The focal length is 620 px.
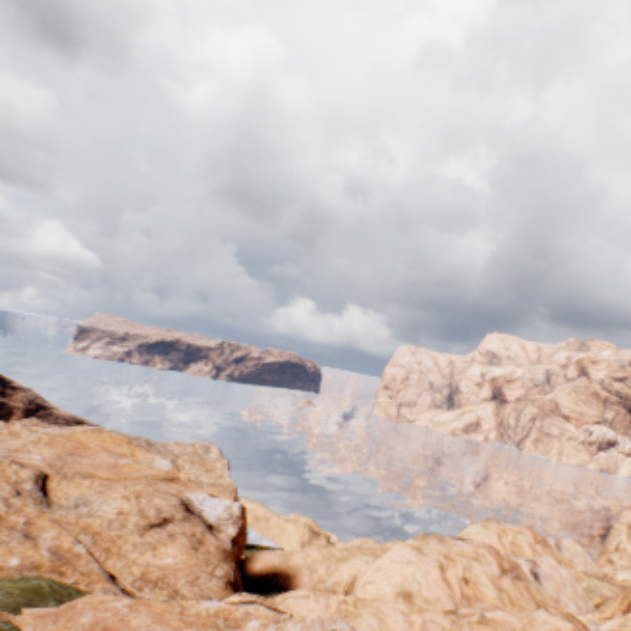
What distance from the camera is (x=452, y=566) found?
32.4m

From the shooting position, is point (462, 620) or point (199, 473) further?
point (199, 473)

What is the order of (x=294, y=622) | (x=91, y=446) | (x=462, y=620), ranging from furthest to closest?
(x=91, y=446)
(x=462, y=620)
(x=294, y=622)

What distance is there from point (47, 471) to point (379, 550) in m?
25.3

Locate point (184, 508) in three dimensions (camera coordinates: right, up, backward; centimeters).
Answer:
(-803, -1251, -3930)

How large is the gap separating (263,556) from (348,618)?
2458 cm

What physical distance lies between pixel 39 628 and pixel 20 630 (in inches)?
22.9

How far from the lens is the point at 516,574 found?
3471 cm

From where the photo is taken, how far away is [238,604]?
23.0 meters

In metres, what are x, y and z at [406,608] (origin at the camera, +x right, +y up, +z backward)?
(4.08, -13.06, -25.83)

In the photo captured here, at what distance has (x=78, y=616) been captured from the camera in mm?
22225

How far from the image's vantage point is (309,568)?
150 feet

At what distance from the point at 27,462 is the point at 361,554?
25415 millimetres

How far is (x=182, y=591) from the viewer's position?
33723 millimetres

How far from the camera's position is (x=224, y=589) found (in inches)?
1369

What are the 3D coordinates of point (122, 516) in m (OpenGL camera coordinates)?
(-11.62, -12.71, -38.80)

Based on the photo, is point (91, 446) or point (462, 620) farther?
point (91, 446)

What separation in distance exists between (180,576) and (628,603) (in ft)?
81.3

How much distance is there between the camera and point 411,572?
104 feet

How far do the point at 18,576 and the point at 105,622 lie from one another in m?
10.8

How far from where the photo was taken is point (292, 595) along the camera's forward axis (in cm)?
2695

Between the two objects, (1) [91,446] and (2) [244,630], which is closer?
(2) [244,630]

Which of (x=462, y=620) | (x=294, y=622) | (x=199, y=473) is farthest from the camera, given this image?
(x=199, y=473)
